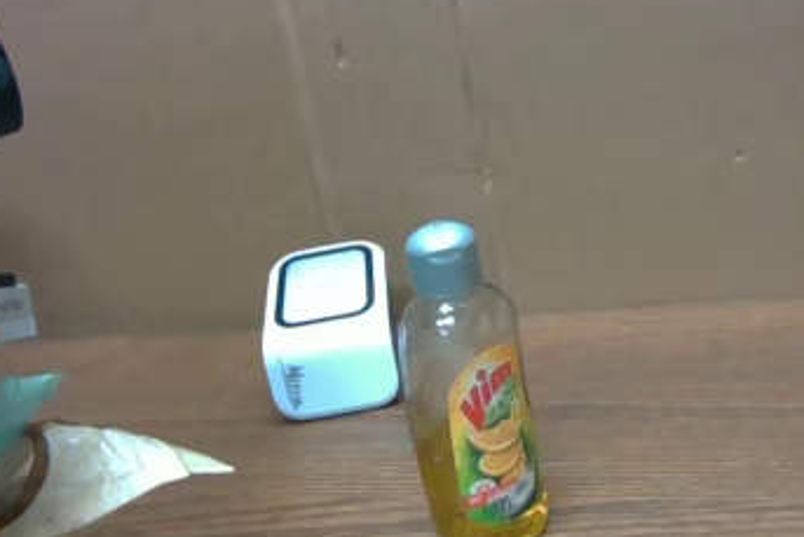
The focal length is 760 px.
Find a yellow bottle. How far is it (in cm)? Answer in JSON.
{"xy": [458, 331], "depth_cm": 33.0}
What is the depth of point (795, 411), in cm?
44.8
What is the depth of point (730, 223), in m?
0.57
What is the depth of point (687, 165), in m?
0.56
